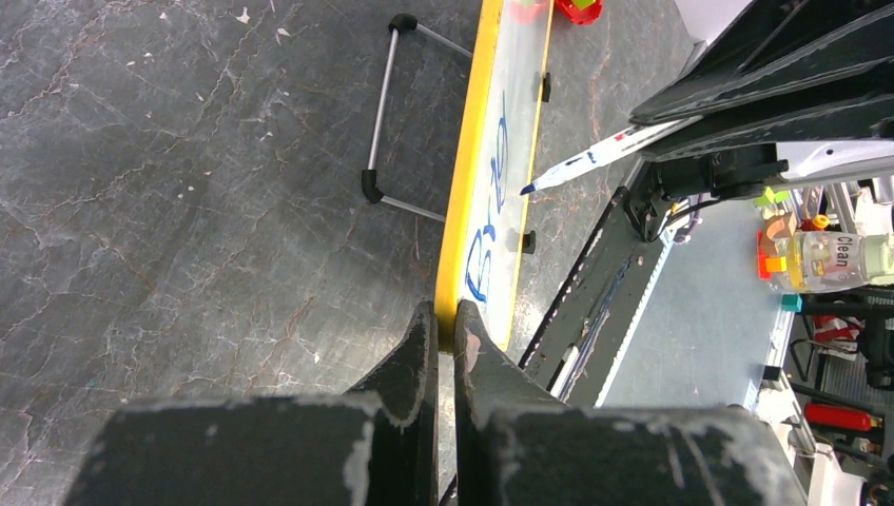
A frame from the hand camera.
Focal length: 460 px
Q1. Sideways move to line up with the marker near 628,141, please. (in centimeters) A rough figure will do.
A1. 7 centimeters right

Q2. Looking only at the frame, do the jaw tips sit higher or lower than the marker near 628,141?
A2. lower

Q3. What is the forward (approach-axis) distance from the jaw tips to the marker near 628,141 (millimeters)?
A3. 72 millimeters

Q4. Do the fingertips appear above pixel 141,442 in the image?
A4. yes

